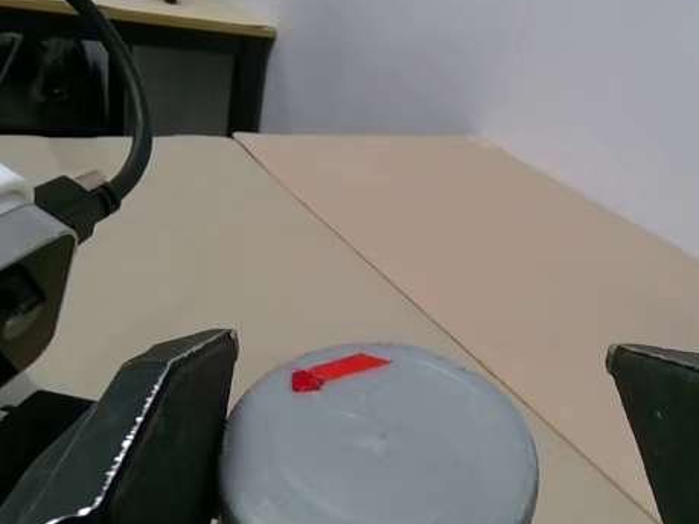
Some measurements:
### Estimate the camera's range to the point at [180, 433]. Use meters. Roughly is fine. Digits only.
0.08

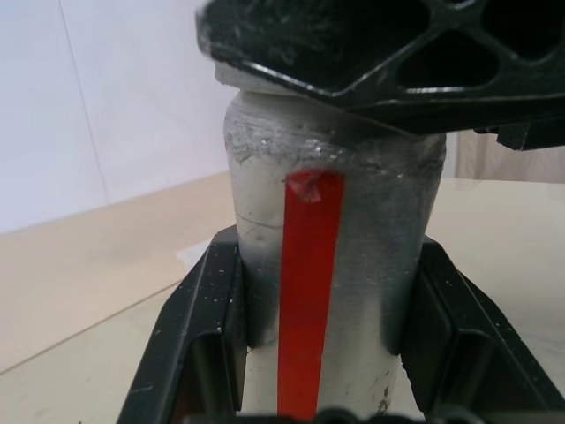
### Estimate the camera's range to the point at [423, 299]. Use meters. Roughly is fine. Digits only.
0.07

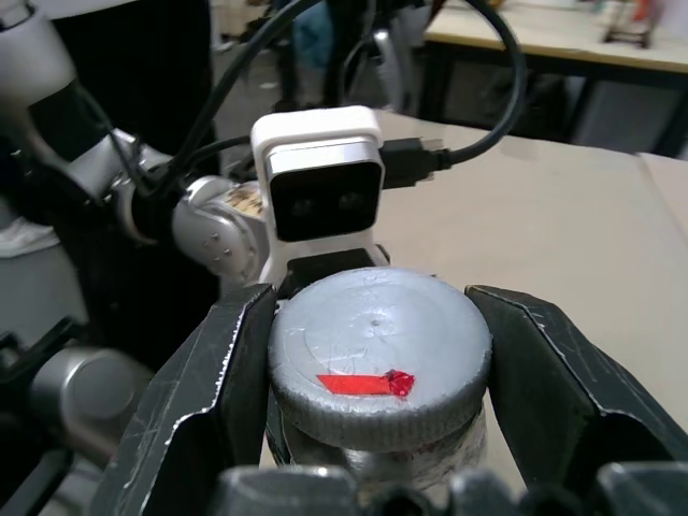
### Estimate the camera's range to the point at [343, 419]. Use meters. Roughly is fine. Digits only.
0.07

